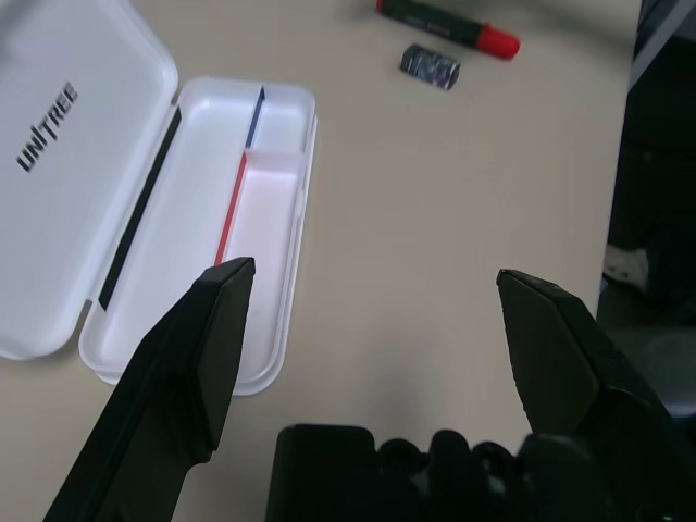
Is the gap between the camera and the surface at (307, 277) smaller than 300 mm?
Yes

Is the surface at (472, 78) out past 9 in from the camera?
Yes

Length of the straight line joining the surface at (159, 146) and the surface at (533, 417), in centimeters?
25.0

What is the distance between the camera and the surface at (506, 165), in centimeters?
27.4

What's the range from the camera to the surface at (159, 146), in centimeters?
26.0

